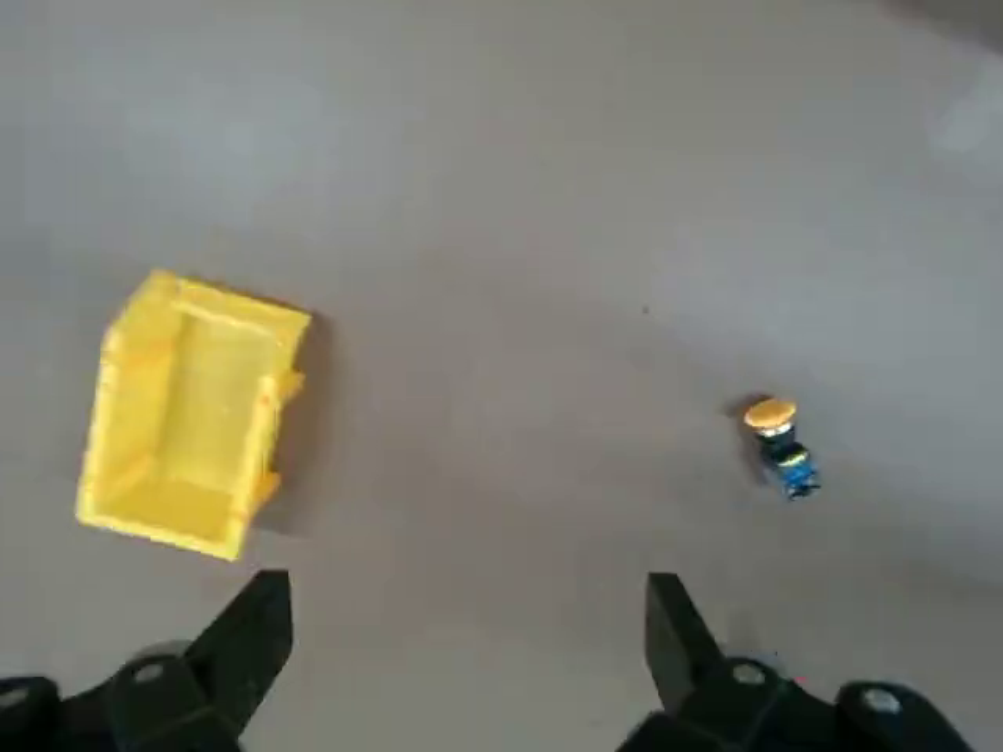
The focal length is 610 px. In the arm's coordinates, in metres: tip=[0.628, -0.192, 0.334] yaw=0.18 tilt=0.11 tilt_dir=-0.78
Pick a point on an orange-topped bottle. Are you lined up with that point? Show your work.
Orange-topped bottle: pixel (774, 445)
Going straight down, the gripper lands at: (474, 359)
Error right in the image ≈ 0.238 m
Error up in the image ≈ -0.069 m
Image right, in the arm's axes = (cos(yaw), sin(yaw)) = (cos(0.18), sin(0.18)) = (0.984, 0.179)
Image up, in the arm's axes = (-sin(yaw), cos(yaw)) = (-0.179, 0.984)
Move = error right × image right + error up × image up = 0.238 × (0.984, 0.179) + (-0.069) × (-0.179, 0.984) = (0.247, -0.025) m
Goal = tip + move = (0.628, -0.192) + (0.247, -0.025) = (0.875, -0.217) m
Distance to move = √(0.247² + (-0.025)²) = 0.248 m
Lined up (within 0.02 m)? 0.248 ≥ 0.02, so no
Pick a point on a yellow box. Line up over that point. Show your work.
Yellow box: pixel (187, 415)
Going straight down, the gripper lands at: (474, 359)
Error right in the image ≈ -0.228 m
Error up in the image ≈ -0.042 m
Image right, in the arm's axes = (cos(yaw), sin(yaw)) = (cos(0.18), sin(0.18)) = (0.984, 0.179)
Image up, in the arm's axes = (-sin(yaw), cos(yaw)) = (-0.179, 0.984)
Move = error right × image right + error up × image up = -0.228 × (0.984, 0.179) + (-0.042) × (-0.179, 0.984) = (-0.217, -0.082) m
Goal = tip + move = (0.628, -0.192) + (-0.217, -0.082) = (0.411, -0.274) m
Distance to move = √((-0.217)² + (-0.082)²) = 0.232 m
Lined up before the move (within 0.02 m)? 0.232 ≥ 0.02, so no
